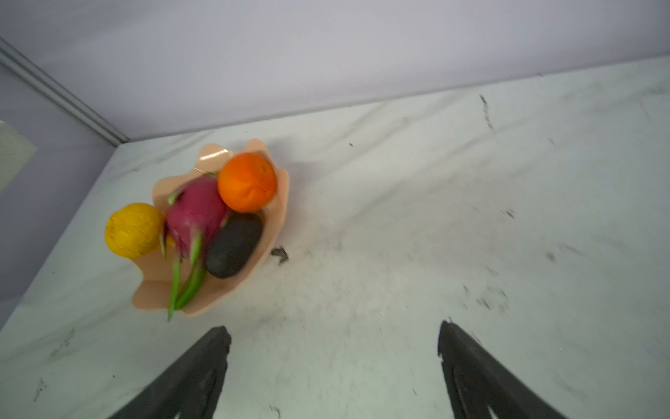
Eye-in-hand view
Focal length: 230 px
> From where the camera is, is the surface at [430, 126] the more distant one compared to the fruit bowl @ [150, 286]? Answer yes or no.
Yes.
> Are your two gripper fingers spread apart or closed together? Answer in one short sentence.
They are spread apart.
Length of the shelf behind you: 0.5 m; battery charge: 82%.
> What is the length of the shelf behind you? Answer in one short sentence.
The shelf behind me is 0.5 m long.
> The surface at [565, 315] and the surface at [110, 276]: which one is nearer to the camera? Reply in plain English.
Should be the surface at [565, 315].
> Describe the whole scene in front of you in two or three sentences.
A peach-coloured bowl with a wavy rim sits on the left of a white marbled surface, holding a yellow fruit, a dragon fruit, an orange and a dark oval item. The rest of the surface is mostly clear, with a plain pale wall behind it. Two dark gripper fingers reach in from the bottom edge.
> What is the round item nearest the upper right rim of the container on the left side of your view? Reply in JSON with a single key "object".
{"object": "orange"}
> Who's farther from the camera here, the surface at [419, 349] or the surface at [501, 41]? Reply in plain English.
The surface at [501, 41], I'd say.
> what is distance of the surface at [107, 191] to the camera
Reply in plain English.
The depth is 53.6 cm.
